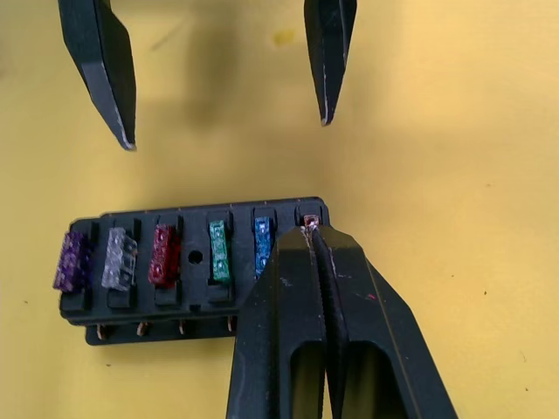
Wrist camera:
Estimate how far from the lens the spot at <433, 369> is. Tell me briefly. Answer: Seen from the camera, the spot at <433, 369> lies at a depth of 2.2 inches.
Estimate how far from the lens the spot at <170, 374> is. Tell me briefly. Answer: Seen from the camera, the spot at <170, 374> lies at a depth of 4.9 inches.
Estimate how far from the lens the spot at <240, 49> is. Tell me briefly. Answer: Seen from the camera, the spot at <240, 49> lies at a depth of 6.8 inches.
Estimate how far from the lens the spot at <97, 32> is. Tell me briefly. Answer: Seen from the camera, the spot at <97, 32> lies at a depth of 4.4 inches.
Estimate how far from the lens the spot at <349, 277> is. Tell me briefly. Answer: Seen from the camera, the spot at <349, 277> lies at a depth of 2.7 inches.
